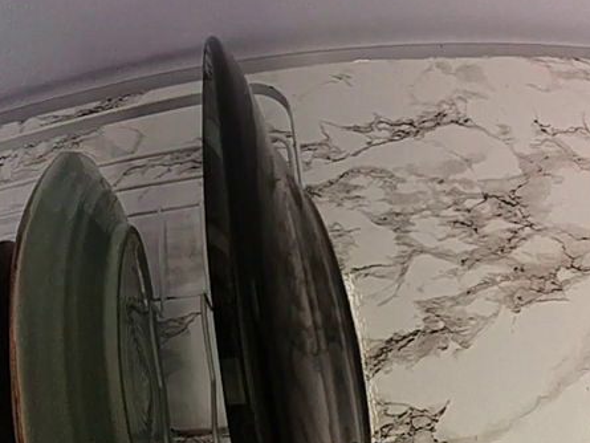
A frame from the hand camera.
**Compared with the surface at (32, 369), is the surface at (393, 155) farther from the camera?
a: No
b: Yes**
b

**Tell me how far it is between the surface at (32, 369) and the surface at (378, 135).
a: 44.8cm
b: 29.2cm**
b

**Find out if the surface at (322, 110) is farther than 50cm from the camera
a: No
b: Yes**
a

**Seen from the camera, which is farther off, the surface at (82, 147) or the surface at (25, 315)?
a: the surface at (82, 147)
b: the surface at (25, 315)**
a

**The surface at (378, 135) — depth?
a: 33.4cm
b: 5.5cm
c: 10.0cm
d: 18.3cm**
a

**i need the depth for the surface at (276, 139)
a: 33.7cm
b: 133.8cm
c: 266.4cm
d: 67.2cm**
a

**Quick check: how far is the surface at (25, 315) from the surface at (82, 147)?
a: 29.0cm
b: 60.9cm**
a

